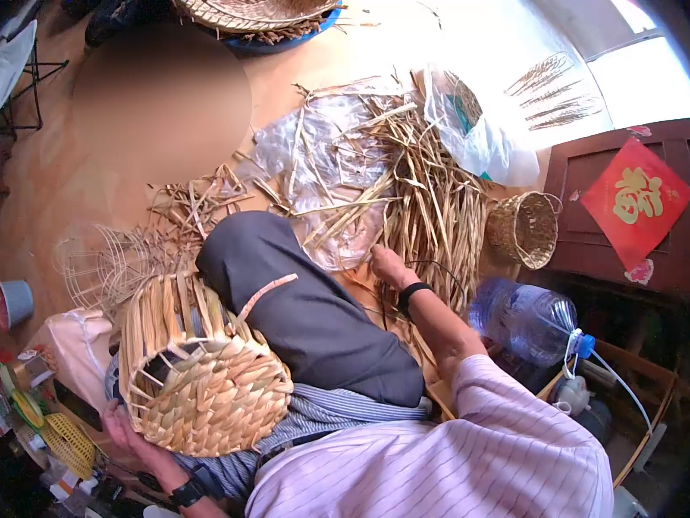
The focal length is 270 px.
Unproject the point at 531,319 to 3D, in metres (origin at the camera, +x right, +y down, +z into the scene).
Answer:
(0.525, 0.163, 0.593)

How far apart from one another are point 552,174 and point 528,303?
0.732 metres

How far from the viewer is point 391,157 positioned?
75.5 centimetres

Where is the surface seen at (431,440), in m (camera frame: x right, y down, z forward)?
(0.098, 0.194, 0.226)

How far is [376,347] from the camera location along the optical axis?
1.191 feet

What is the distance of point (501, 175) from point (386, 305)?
602 mm

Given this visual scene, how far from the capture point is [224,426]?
0.918 feet

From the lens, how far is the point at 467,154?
70.2 centimetres

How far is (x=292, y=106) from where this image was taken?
2.330ft

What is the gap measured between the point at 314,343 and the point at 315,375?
0.049 metres

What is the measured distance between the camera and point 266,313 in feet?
1.064

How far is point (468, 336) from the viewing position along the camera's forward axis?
0.372 metres

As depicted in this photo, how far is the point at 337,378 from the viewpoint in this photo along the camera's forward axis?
33.7cm

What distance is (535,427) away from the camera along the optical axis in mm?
154

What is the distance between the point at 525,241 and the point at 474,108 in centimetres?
54.6

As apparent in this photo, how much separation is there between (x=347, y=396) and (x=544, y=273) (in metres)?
0.986

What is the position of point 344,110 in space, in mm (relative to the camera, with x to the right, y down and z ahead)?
(3, -457, 726)

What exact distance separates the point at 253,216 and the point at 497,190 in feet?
3.005
